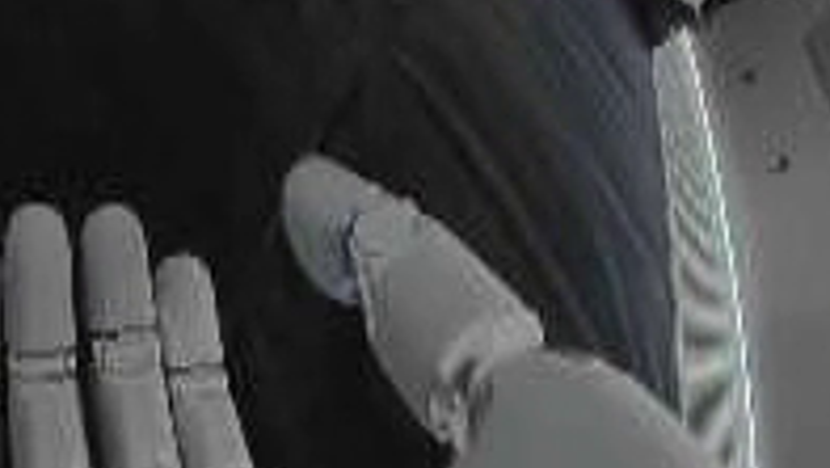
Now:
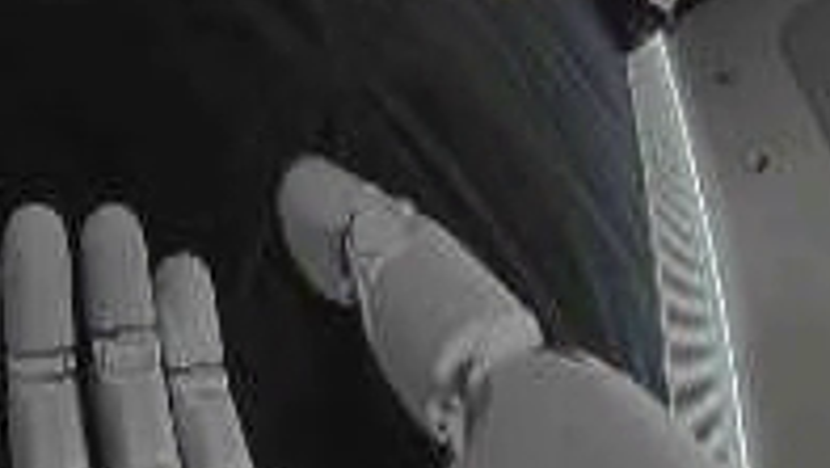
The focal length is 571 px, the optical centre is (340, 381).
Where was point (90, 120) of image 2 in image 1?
[122, 72]
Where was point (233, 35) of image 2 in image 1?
[264, 0]
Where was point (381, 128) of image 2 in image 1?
[406, 102]
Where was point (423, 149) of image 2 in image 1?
[447, 126]
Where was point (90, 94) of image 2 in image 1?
[122, 48]
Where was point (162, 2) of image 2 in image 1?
out of view
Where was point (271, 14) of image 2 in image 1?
out of view
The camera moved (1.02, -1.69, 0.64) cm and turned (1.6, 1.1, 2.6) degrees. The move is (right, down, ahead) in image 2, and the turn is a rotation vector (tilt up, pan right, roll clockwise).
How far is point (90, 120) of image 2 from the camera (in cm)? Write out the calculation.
Match in image 1: (122, 72)
Lens distortion: too large to triangulate
Estimated depth ≈ 58.2 cm
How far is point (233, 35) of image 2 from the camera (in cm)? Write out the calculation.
Match in image 1: (264, 0)
Lens distortion: too large to triangulate
Estimated depth ≈ 77.6 cm
